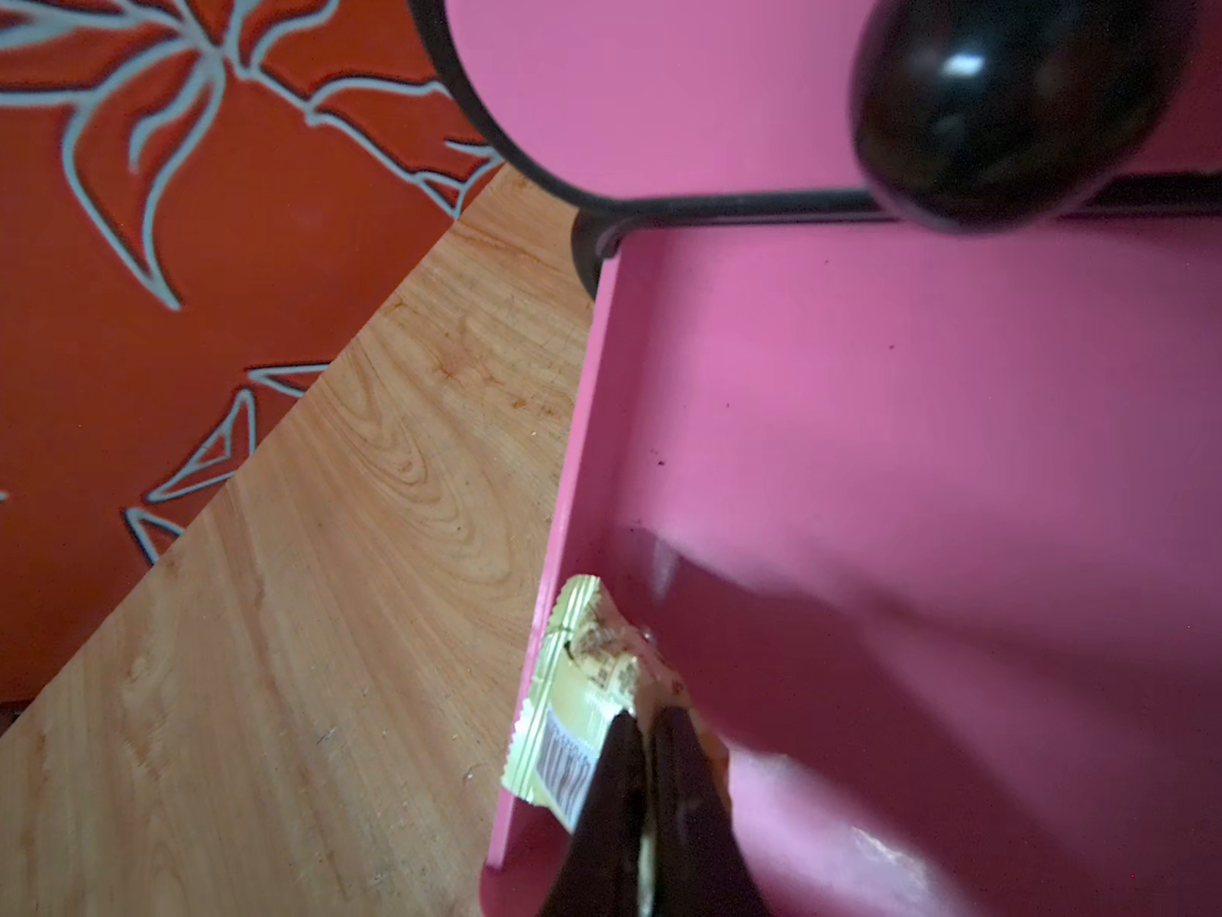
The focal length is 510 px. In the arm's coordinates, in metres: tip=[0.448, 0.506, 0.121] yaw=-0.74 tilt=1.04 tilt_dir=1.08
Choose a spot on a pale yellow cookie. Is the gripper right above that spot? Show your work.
Pale yellow cookie: at (564, 713)
Going straight down, the gripper lands at: (652, 740)
Gap right in the picture ≈ -0.020 m
Gap up in the picture ≈ 0.004 m
Picture right, in the arm's axes = (cos(yaw), sin(yaw)) = (cos(-0.74), sin(-0.74)) = (0.738, -0.674)
Picture up, in the arm's axes = (-sin(yaw), cos(yaw)) = (0.674, 0.738)
Move = gap right × picture right + gap up × picture up = -0.020 × (0.738, -0.674) + 0.004 × (0.674, 0.738) = (-0.012, 0.016) m
Goal = tip + move = (0.448, 0.506) + (-0.012, 0.016) = (0.436, 0.522) m
Distance to move = √((-0.012)² + 0.016²) = 0.02000 m
Lined up (within 0.02 m)? 0.02000 ≥ 0.02, so no
